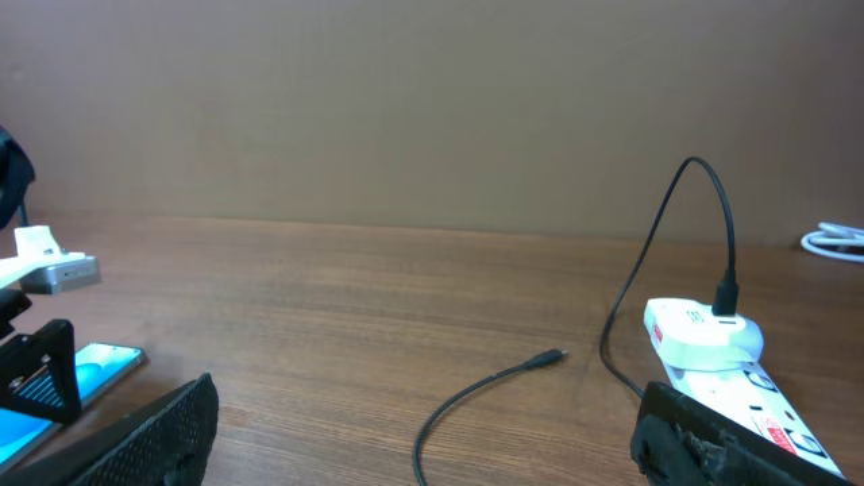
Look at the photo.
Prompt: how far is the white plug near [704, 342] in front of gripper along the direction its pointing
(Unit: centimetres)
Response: 18.4 centimetres

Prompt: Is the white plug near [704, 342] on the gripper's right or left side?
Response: right

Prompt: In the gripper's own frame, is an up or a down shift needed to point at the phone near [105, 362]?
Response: down

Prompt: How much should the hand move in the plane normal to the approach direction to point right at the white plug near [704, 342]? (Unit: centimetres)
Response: 19.7 centimetres right / 12.4 centimetres down

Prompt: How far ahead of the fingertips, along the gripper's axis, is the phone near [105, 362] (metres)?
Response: 0.237 metres

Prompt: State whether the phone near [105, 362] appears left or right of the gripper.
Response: left

